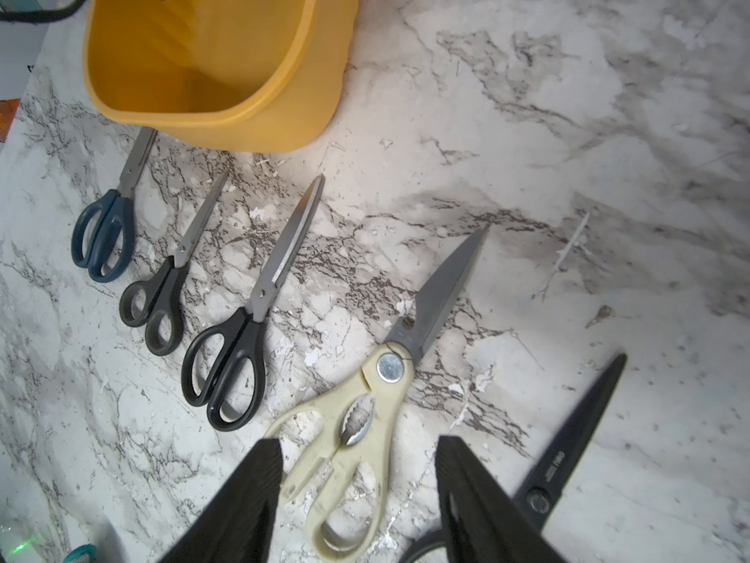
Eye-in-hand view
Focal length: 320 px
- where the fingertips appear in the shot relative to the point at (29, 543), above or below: above
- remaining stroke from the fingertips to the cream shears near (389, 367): 2.7in
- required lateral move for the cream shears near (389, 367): right
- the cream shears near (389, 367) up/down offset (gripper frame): down 1.0in
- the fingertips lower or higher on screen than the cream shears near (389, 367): lower
